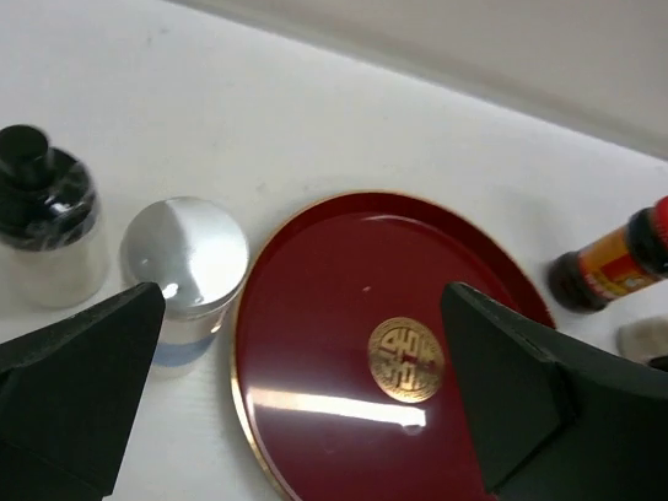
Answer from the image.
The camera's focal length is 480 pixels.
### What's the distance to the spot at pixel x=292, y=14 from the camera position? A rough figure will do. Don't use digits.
fifty-four centimetres

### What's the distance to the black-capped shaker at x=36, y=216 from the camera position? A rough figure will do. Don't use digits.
twenty-four centimetres

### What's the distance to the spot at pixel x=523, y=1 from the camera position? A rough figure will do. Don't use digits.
fifty-two centimetres

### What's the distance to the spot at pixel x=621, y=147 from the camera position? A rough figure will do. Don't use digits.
sixty-eight centimetres

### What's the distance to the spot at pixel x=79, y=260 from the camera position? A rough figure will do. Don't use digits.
twenty-eight centimetres

